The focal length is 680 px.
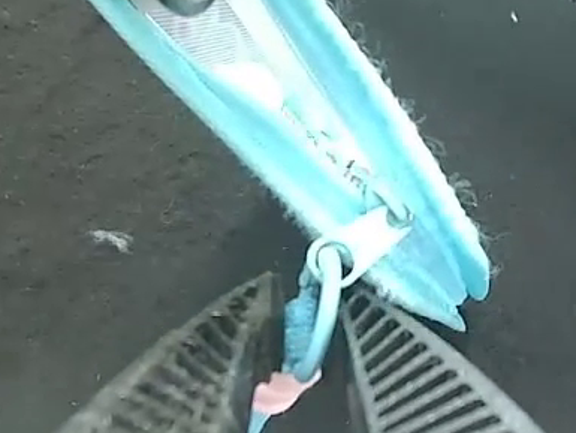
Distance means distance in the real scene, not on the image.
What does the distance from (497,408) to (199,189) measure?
9.44 inches

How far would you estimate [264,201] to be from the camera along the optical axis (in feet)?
1.06

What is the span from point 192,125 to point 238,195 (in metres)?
0.05

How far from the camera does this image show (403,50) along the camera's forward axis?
0.39 metres

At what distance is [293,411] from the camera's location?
0.892ft

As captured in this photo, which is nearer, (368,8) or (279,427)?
(279,427)

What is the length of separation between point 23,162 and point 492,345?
22.5 centimetres

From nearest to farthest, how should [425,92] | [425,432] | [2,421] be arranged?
1. [425,432]
2. [2,421]
3. [425,92]

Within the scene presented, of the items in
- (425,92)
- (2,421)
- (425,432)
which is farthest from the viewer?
(425,92)

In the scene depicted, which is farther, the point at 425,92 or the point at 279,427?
the point at 425,92

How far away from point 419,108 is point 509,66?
0.07 metres

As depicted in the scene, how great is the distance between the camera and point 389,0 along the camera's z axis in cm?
40.8

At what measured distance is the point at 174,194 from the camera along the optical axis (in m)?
0.32

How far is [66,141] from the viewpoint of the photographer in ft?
1.07

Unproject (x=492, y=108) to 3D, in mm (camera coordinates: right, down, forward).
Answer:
(115, -60, 371)

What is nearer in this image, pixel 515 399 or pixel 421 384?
pixel 421 384

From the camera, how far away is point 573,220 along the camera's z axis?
1.111ft

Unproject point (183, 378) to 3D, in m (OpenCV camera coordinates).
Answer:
(-0.015, 0.024, 0.104)

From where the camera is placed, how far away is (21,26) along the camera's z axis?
359 millimetres

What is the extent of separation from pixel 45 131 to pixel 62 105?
0.055ft

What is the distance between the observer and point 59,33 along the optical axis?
0.36 metres

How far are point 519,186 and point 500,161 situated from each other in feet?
0.06

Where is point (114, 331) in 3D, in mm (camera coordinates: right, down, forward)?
(-69, 46, 281)
